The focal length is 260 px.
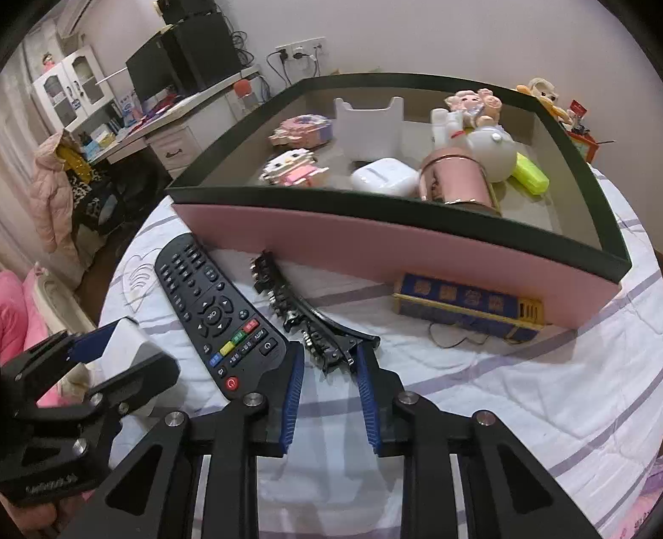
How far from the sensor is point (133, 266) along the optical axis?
205 millimetres

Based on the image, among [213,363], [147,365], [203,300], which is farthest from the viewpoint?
[203,300]

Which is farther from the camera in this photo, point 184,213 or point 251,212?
point 184,213

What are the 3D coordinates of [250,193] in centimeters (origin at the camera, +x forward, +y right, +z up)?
(12.8, -4.2, 4.0)

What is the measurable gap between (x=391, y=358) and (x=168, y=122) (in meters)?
1.08

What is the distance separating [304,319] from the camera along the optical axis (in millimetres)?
134

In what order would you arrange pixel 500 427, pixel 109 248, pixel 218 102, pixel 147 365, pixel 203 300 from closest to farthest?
1. pixel 500 427
2. pixel 147 365
3. pixel 203 300
4. pixel 218 102
5. pixel 109 248

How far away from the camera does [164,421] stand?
0.191ft

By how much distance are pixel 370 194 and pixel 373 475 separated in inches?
4.71

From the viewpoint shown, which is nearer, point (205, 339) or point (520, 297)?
point (520, 297)

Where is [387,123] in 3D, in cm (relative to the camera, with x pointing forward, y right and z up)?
(17.6, 4.3, 11.2)

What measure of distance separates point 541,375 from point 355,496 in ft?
0.35

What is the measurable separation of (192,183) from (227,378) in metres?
0.15

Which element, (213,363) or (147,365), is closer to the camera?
(147,365)

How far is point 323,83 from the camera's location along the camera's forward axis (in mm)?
265

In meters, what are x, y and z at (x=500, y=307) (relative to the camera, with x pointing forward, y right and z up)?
(0.104, 0.079, -0.017)

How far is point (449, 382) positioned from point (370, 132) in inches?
6.99

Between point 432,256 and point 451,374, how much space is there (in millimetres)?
56

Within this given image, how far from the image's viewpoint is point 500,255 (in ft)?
0.30

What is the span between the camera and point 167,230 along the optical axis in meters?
0.22

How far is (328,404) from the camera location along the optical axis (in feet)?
0.36

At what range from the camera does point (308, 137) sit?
0.745 feet

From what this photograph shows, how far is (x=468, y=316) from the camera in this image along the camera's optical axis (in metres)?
0.11
